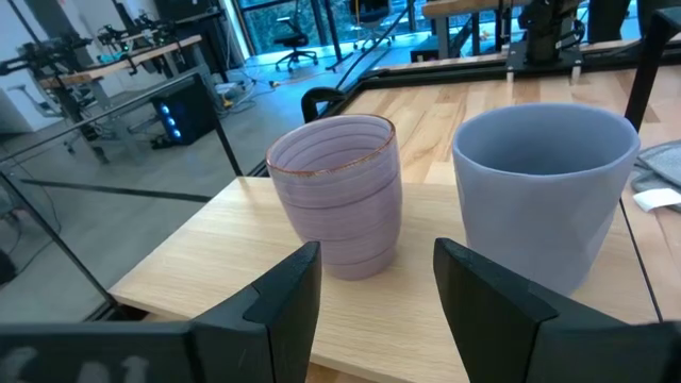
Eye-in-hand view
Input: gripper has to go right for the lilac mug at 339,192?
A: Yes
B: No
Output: B
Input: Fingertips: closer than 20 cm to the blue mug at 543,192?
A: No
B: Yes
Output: B
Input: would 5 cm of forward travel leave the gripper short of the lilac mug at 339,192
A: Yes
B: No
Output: A
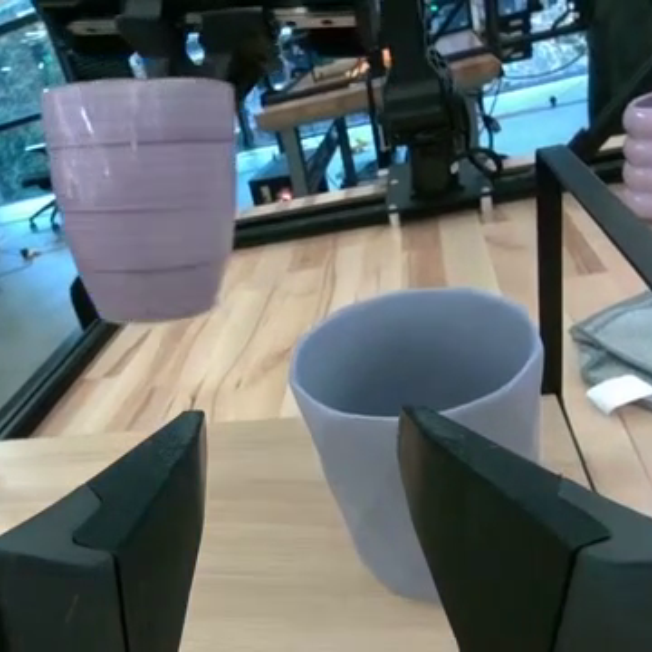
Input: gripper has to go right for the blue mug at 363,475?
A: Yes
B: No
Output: A
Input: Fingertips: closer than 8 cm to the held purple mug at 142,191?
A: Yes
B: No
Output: B
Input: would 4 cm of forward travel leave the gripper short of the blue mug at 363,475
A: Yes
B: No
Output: A
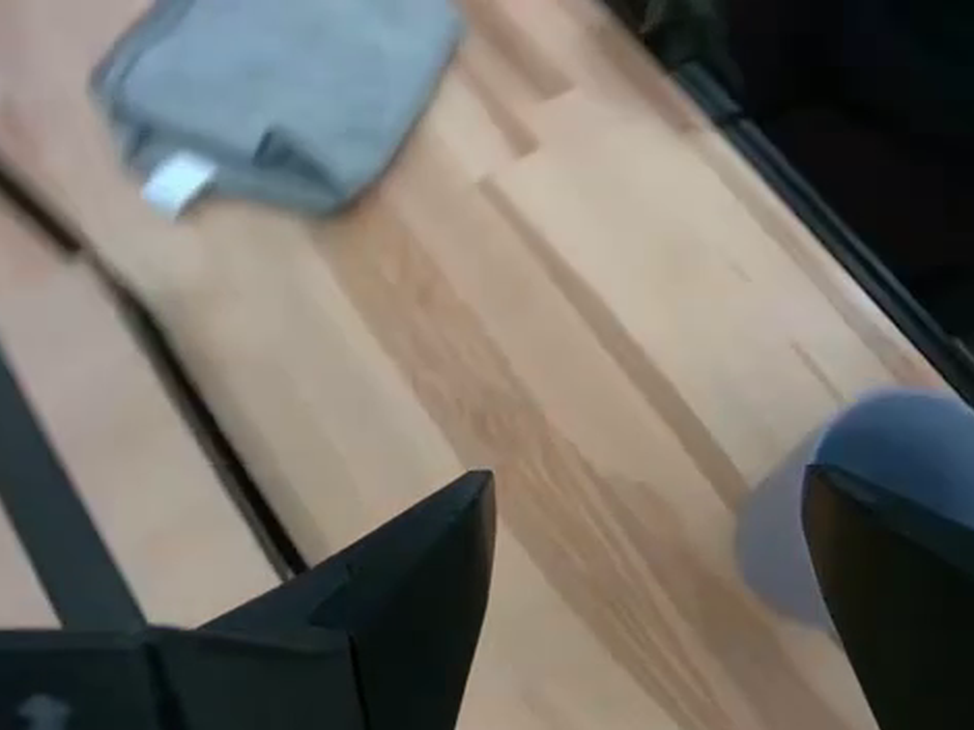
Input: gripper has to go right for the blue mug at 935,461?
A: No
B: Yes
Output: B
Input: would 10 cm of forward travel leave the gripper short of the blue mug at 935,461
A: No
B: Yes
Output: B
